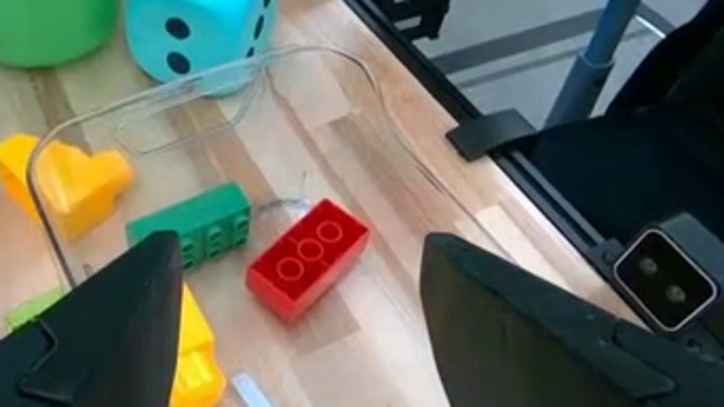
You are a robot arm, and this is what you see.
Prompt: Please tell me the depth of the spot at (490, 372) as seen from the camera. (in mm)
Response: The depth is 88 mm.

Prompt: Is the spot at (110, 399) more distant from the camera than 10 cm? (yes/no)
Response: No

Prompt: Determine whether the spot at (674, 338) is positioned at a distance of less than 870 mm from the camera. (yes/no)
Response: Yes

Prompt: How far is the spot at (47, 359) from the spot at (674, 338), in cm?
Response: Roughly 38.4 cm.

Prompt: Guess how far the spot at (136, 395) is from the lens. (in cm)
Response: It's 7.5 cm away.

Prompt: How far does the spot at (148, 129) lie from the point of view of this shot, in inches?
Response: Looks like 16.8 in.

